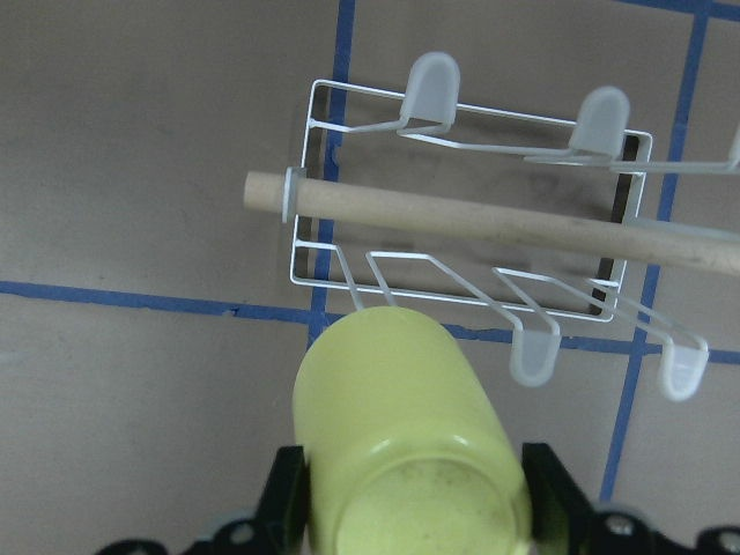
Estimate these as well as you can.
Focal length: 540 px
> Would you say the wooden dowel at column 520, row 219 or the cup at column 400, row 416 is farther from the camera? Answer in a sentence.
The wooden dowel lies farther out.
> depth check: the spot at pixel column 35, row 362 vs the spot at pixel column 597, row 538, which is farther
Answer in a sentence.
The spot at pixel column 35, row 362 is the farther one.
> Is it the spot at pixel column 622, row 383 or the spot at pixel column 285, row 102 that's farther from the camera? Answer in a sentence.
The more distant is the spot at pixel column 622, row 383.
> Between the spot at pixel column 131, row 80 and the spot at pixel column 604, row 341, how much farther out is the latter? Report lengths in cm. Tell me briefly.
5.8 cm farther.
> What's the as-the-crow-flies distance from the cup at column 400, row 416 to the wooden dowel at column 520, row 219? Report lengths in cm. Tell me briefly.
Best guess: 9.8 cm.
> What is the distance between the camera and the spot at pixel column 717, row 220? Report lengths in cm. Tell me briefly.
38.4 cm or so.
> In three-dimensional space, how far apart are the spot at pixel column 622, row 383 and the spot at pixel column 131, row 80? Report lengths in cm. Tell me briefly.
About 40.1 cm apart.
